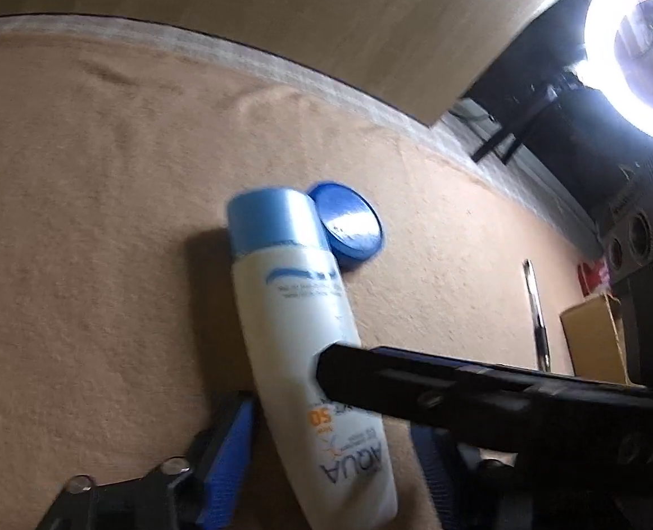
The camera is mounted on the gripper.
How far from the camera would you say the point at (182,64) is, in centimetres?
Roughly 19.4 centimetres from the viewpoint.
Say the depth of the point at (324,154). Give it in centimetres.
It's roughly 22.2 centimetres from the lens.
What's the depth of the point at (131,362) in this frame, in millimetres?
I'd estimate 106 millimetres.
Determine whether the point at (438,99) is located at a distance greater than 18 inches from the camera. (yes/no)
No.
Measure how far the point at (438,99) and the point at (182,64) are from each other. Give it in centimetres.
Estimated: 26.2 centimetres.
